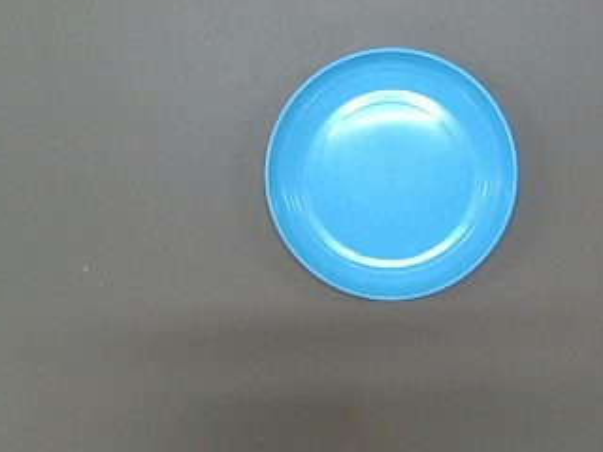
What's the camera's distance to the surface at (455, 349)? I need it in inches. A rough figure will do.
24 inches

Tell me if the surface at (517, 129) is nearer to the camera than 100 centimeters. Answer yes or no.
yes

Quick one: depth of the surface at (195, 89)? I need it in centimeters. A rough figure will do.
60 centimeters

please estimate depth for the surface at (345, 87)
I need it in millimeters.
575 millimeters

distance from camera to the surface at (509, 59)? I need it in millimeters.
576 millimeters

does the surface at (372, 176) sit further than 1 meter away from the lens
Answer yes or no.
no

